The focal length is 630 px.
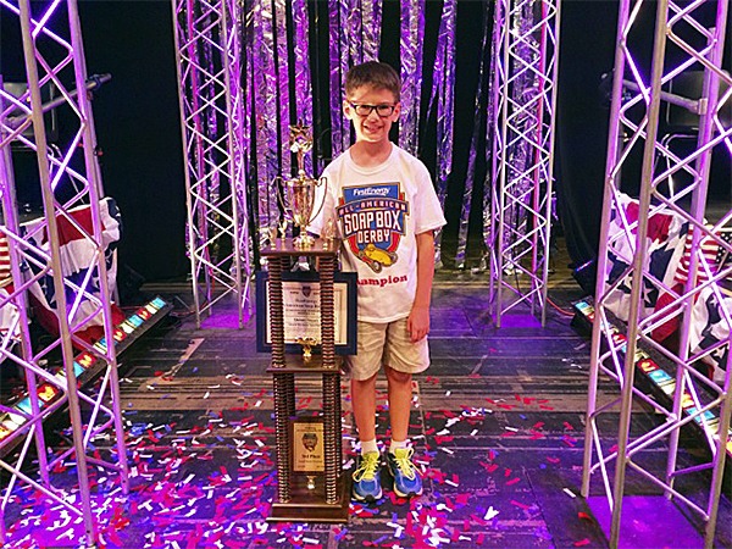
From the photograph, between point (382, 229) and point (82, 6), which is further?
point (82, 6)

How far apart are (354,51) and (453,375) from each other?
9.41 ft

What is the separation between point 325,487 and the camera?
2240 mm

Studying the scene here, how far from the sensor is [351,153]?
7.06 ft

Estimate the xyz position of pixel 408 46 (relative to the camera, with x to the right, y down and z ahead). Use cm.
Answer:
(34, -183, 508)

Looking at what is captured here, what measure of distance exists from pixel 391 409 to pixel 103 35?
162 inches

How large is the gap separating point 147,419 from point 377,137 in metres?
1.80

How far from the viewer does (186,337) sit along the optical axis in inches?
161

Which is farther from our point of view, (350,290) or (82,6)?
(82,6)

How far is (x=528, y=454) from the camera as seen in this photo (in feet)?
8.59

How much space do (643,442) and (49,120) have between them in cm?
388

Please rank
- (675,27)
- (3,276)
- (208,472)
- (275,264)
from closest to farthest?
(275,264)
(208,472)
(3,276)
(675,27)

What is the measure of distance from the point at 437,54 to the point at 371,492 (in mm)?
3903

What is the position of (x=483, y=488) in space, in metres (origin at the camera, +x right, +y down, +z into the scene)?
(0.44, 0.80, 2.37)

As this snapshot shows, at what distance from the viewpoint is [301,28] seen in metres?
4.96

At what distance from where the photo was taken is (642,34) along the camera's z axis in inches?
192

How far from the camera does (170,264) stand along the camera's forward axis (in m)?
5.45

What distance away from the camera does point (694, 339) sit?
2.95 m

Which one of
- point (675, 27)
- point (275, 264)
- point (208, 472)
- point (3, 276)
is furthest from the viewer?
point (675, 27)

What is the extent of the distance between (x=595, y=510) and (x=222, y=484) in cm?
138

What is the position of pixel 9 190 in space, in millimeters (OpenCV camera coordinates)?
(-1216, -285, 2152)

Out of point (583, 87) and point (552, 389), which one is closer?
point (552, 389)

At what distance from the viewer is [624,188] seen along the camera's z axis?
5.32 metres
